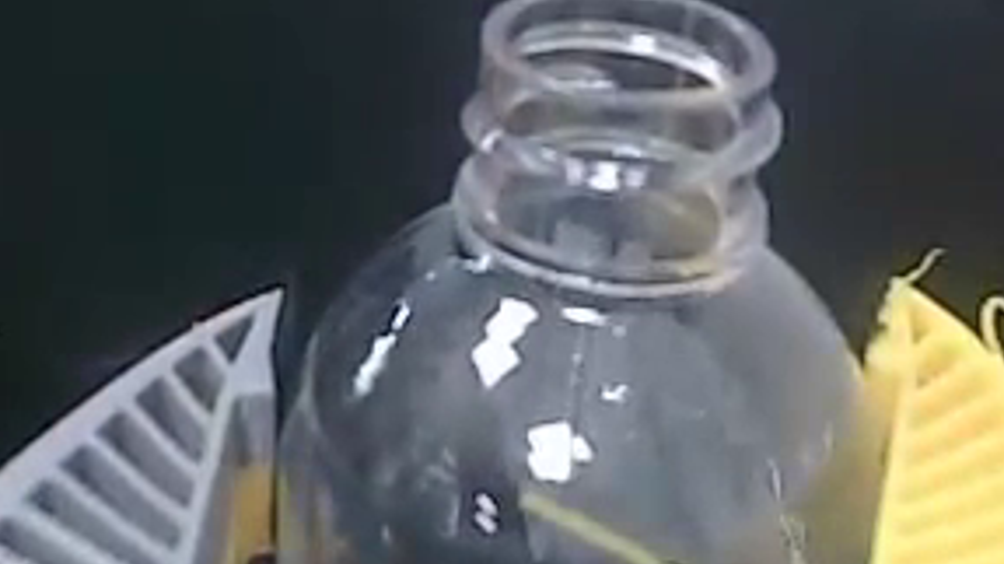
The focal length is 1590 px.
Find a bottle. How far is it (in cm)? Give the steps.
Location: (575, 408)
Edges: (281, 478), (830, 478)
Span in the image = 830 - 281 = 549 px
Physical span ≈ 3.9 cm
Depth = focal length · physical span / span in the image = 1590 · 3.9 / 549 = 11.3 cm
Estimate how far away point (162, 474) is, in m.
0.107
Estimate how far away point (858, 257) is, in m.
0.410
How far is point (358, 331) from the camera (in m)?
0.116
